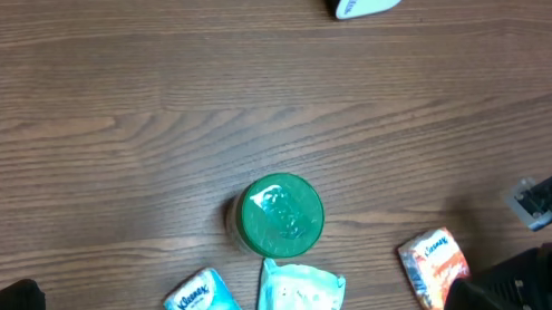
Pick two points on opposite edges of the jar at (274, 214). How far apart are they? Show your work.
True span ~ 6.5 cm
Edge pixels: (248, 186), (307, 250)
Span in pixels = sqrt((307 - 248)**2 + (250 - 186)**2) = 87 px
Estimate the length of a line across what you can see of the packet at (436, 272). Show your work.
True span ~ 5.6 cm
Edge pixels: (412, 285), (464, 259)
Span in pixels = sqrt((464 - 412)**2 + (285 - 259)**2) = 58 px
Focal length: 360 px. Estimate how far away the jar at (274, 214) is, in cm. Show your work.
Depth = focal length * true span / span in pixels = 360 * 6.5 / 87 = 26.9 cm
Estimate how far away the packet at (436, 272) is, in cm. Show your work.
Depth = focal length * true span / span in pixels = 360 * 5.6 / 58 = 34.8 cm
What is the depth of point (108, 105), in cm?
35.7
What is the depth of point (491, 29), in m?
0.445
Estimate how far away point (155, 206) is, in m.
0.344
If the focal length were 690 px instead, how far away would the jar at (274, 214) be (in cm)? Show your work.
Depth = focal length * true span / span in pixels = 690 * 6.5 / 87 = 51.6 cm
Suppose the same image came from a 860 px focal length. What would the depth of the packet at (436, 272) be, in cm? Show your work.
Depth = focal length * true span / span in pixels = 860 * 5.6 / 58 = 83.0 cm
